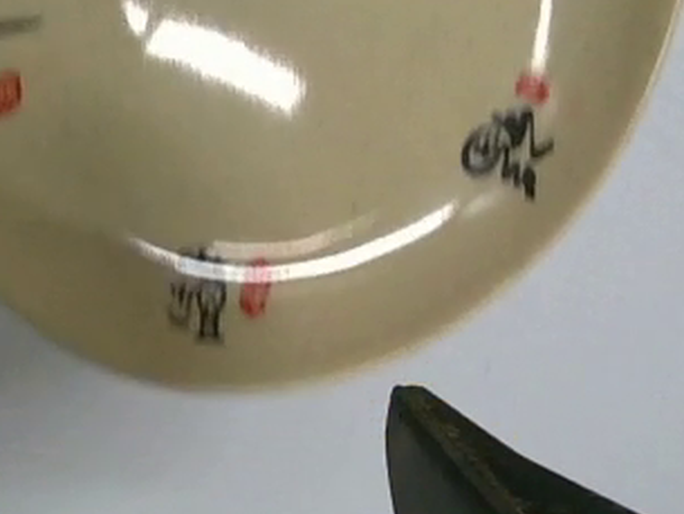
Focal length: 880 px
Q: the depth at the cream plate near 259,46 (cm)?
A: roughly 17.3 cm
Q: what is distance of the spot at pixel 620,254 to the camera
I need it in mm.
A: roughly 258 mm
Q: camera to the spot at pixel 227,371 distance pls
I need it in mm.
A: roughly 183 mm
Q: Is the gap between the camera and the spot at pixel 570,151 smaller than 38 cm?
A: yes
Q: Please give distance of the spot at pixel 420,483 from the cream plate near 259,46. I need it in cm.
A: roughly 9.1 cm
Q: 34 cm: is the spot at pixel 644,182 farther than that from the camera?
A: no
